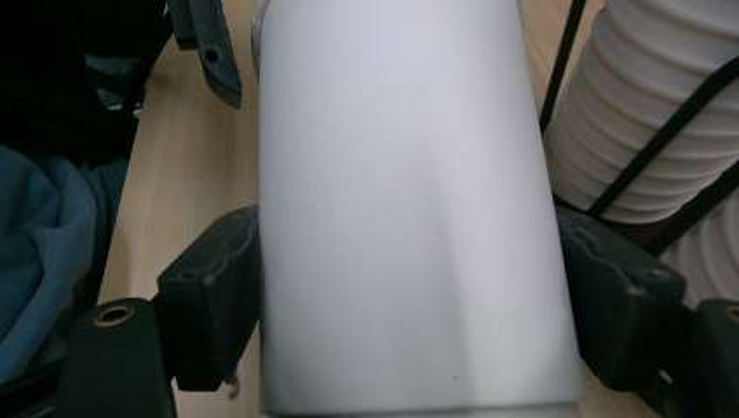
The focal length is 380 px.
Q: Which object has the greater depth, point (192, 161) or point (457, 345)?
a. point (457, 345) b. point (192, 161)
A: b.
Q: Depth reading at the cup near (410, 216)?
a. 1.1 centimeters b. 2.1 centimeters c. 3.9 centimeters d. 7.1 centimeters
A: d.
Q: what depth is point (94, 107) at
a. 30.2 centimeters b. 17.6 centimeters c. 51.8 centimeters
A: a.
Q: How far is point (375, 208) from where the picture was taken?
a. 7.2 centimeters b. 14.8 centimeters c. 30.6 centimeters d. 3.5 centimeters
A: a.
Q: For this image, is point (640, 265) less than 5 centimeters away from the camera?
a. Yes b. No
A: b.
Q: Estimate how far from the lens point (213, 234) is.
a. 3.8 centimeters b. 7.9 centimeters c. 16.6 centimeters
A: b.
